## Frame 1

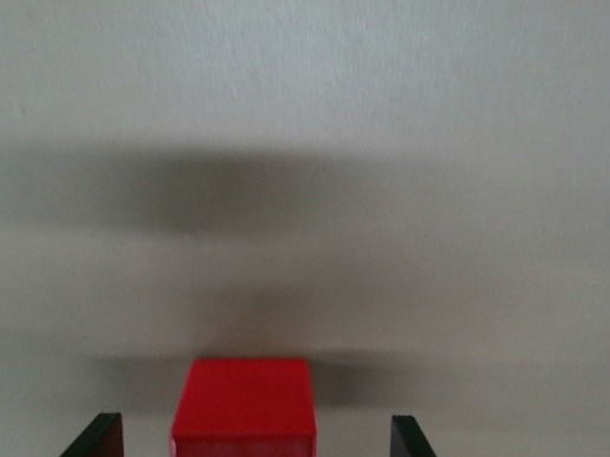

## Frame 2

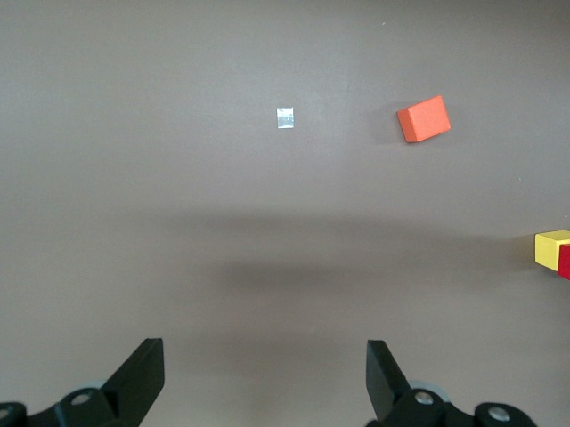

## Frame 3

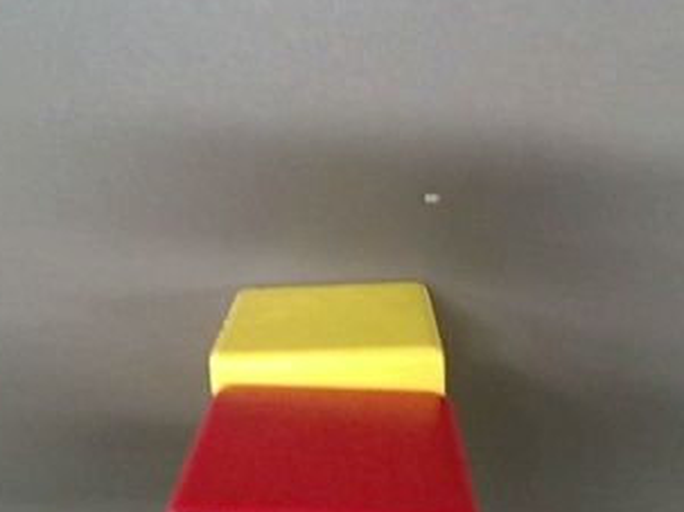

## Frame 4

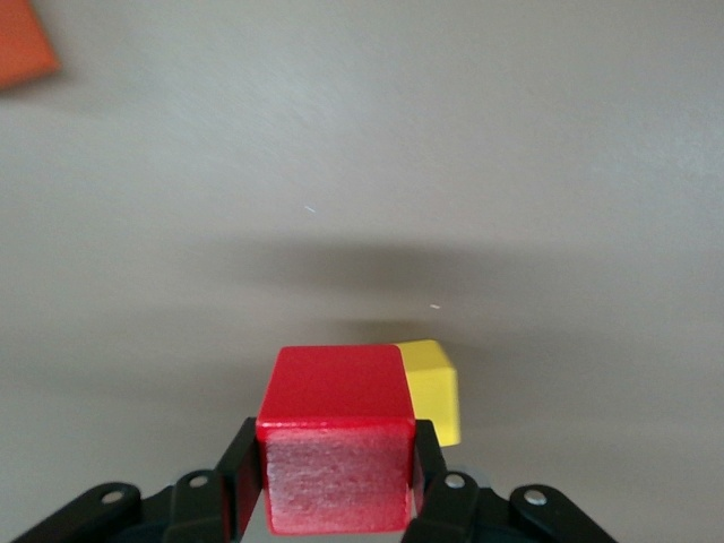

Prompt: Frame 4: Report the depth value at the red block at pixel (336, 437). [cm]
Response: 13.6 cm

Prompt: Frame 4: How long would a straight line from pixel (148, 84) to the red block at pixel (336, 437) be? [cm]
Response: 22.3 cm

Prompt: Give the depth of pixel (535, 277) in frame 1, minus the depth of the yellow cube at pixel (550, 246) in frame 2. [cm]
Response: -33.9 cm

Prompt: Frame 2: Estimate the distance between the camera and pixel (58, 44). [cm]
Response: 49.5 cm

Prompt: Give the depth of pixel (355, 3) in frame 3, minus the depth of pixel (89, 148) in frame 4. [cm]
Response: -4.0 cm

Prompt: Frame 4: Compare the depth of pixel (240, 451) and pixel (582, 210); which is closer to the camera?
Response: Pixel (240, 451)

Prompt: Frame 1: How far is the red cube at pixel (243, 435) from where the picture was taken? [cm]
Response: 13.5 cm

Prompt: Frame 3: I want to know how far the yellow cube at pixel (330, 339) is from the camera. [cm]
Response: 18.9 cm

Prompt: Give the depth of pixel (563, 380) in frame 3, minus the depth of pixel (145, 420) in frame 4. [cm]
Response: -5.1 cm

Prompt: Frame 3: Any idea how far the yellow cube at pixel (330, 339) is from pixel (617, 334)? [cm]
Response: 8.9 cm

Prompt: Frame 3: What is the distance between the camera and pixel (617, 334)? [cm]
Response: 23.3 cm

